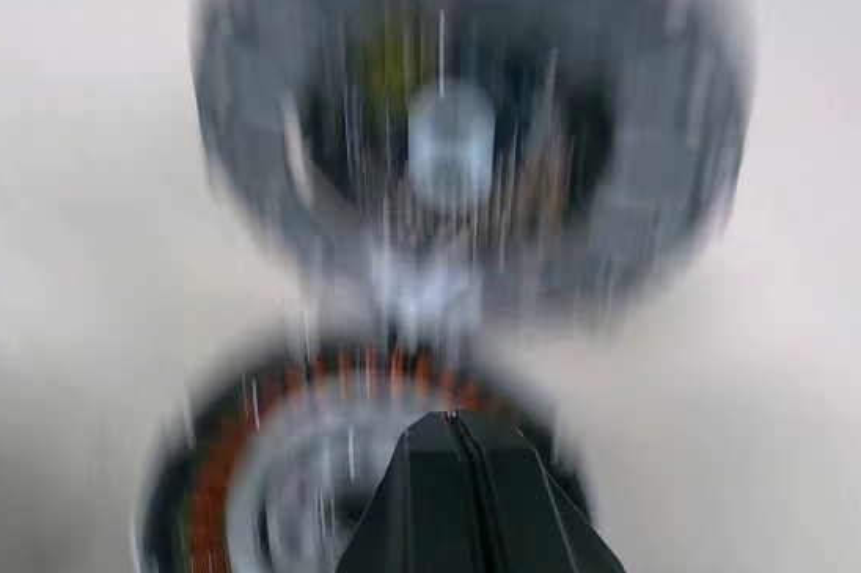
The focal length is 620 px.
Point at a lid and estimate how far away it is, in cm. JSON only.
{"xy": [470, 153], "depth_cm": 11.1}
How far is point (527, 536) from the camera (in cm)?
6.4
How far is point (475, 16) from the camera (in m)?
0.091
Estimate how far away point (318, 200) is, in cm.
12.4
